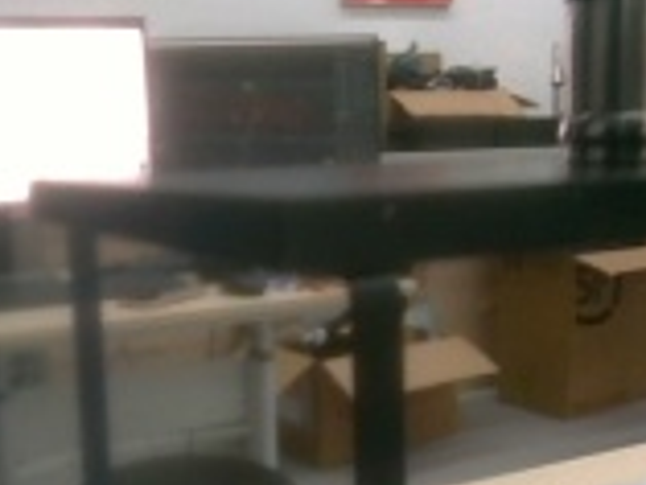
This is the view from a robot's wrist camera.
- Identify the one closer to the camera: the dark tabletop located at (545, 191) or the cup located at (631, 30).
= dark tabletop
- The cup located at (631, 30) from the surface at (137, 26), distance? [metres] Digits only.
= 1.51
- distance camera the surface at (401, 363)
[metres] Digits only.
= 0.18
- Give the depth of the surface at (495, 318) relative to the camera. [metres] Digits only.
= 3.01
- Is the surface at (137, 26) or the surface at (623, 343) the nearer one?
= surface at (137, 26)
- What's the straight distance from the surface at (228, 154) over to the dark tabletop located at (545, 191)? [metres] Digits only.
= 1.68
- Can you tell how far the surface at (216, 137) is from the camera? [metres] Digits only.
= 1.85
- distance from the surface at (623, 343) to the surface at (401, 363)? [metres] Digits only.
= 2.85
